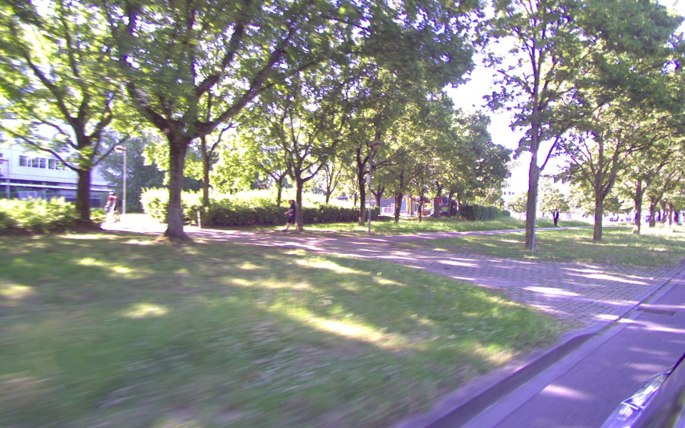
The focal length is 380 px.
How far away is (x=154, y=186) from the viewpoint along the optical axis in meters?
46.7

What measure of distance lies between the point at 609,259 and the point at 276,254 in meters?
10.2

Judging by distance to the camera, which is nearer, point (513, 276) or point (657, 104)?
point (513, 276)

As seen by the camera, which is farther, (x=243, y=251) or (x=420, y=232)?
(x=420, y=232)

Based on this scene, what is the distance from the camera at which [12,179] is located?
195ft

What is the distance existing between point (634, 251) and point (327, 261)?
11.9m

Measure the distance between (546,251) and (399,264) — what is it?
7.27 meters

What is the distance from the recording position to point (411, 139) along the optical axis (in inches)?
966

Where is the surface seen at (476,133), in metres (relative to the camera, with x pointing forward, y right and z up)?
(44.26, 15.27, 8.81)

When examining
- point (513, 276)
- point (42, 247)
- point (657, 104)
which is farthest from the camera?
point (657, 104)

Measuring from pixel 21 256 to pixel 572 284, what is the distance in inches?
474

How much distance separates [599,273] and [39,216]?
18619 millimetres

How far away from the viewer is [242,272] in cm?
715

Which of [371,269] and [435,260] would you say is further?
[435,260]

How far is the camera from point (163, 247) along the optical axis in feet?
33.0

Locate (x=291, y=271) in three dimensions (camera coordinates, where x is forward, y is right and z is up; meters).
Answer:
(7.49, -1.01, -1.10)

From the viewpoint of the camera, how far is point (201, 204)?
21.3 metres

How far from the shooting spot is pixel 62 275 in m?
6.15

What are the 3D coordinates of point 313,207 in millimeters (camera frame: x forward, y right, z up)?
(30846, -2357, 516)

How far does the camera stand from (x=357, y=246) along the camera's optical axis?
13500 millimetres

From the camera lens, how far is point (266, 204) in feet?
86.8

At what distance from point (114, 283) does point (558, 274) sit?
9538 millimetres

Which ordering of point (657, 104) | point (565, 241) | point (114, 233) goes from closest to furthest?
1. point (657, 104)
2. point (114, 233)
3. point (565, 241)
